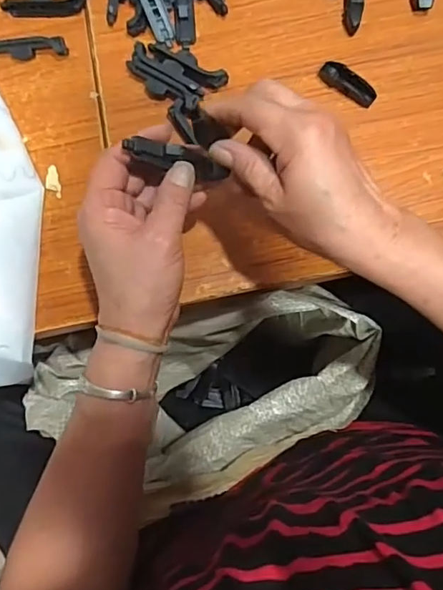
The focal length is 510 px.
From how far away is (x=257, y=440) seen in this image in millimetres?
483

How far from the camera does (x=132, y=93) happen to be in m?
0.45

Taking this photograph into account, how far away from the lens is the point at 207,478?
467 mm

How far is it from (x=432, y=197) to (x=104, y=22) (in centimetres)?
33.4

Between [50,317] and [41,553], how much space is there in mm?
172

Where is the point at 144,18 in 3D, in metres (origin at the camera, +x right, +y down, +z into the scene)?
(-0.068, -0.247, 0.443)

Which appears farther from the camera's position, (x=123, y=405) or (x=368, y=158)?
(x=368, y=158)

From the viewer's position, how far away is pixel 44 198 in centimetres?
42.7

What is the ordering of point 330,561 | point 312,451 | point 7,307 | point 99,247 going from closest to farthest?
1. point 330,561
2. point 99,247
3. point 7,307
4. point 312,451

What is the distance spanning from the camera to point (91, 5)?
462mm

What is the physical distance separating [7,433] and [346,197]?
47.7 cm

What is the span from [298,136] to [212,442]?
0.31 metres

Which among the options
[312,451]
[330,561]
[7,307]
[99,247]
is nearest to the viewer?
[330,561]

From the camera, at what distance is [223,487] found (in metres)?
0.48

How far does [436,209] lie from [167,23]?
286 mm

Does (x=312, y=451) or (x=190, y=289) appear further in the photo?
(x=312, y=451)

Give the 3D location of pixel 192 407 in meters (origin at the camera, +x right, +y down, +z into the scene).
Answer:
(-0.038, 0.149, 0.695)

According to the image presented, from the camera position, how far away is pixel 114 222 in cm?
32.6

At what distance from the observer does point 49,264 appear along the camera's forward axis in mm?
429

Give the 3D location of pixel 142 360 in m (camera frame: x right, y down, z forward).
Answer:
(-0.050, 0.041, 0.330)

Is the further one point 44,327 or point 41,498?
point 44,327

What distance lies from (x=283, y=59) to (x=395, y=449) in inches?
13.31

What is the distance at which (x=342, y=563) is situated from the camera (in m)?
0.27
